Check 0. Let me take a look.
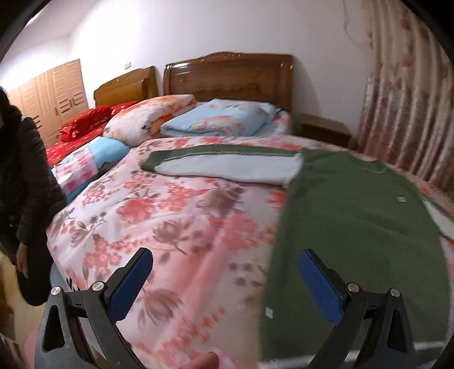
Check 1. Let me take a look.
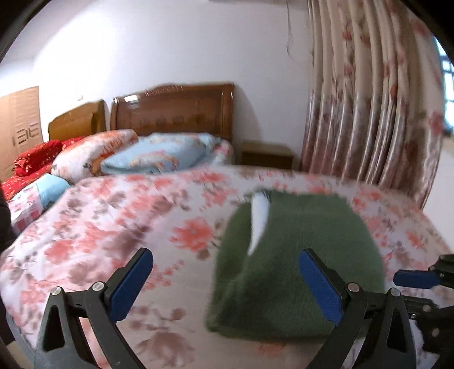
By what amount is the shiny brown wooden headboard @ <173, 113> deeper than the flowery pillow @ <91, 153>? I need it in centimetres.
76.9 cm
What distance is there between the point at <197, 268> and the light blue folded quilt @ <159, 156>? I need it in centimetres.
74.6 cm
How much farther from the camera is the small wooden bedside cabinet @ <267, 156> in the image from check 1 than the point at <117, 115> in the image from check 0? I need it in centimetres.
39.2 cm
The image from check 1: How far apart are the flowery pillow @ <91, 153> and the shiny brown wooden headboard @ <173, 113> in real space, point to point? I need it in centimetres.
101.2 cm
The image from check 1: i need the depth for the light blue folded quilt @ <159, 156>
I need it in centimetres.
83.1 cm
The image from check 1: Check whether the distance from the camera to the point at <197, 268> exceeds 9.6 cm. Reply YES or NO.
YES
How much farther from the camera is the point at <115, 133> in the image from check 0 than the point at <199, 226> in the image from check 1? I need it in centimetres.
72.0 cm
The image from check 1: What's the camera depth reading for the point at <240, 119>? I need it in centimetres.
164.5 cm
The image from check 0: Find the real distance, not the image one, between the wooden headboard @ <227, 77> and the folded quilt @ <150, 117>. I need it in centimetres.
102.1 cm
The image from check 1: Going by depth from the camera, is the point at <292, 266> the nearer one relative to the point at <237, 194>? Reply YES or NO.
YES
